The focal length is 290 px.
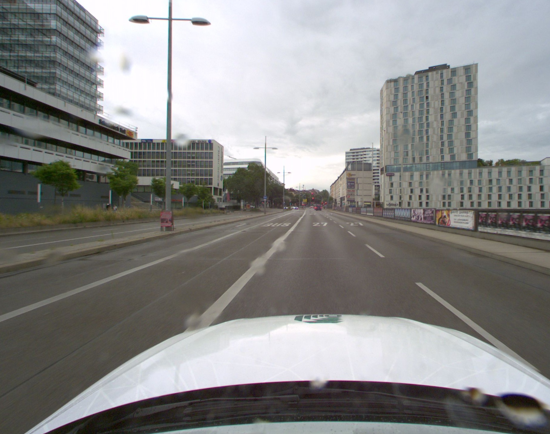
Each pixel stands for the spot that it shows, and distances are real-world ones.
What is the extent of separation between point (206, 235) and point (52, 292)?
402 inches

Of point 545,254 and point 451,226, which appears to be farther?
point 451,226

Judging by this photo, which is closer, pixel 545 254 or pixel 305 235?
pixel 545 254

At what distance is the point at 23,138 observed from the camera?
49.3 m

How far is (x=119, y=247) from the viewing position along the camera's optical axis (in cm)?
1230

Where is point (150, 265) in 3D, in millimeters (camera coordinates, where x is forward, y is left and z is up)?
(8215, 3196, -1263)

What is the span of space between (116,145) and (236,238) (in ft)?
188

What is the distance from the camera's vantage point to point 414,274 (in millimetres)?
6063

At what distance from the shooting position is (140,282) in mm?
6300

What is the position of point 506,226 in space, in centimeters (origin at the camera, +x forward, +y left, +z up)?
(943, -838, -35)

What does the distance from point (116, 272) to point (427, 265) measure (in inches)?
298

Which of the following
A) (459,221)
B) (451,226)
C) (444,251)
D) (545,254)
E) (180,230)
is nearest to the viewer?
(545,254)

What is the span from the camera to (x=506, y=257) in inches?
278

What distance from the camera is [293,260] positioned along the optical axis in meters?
8.30

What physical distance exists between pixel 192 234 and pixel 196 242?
3.68 meters

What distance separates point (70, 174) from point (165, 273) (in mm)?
26020

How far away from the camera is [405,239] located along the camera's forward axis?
12.4 m

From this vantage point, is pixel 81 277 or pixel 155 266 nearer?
pixel 81 277

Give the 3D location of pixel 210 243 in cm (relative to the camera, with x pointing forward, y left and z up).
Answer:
(1278, 260, -110)

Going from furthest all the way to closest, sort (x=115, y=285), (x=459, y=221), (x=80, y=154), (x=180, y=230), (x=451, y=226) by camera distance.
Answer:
(x=80, y=154) → (x=180, y=230) → (x=451, y=226) → (x=459, y=221) → (x=115, y=285)

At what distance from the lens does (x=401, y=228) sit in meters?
16.5

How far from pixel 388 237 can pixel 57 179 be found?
29.2 metres

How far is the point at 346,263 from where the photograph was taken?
24.1ft
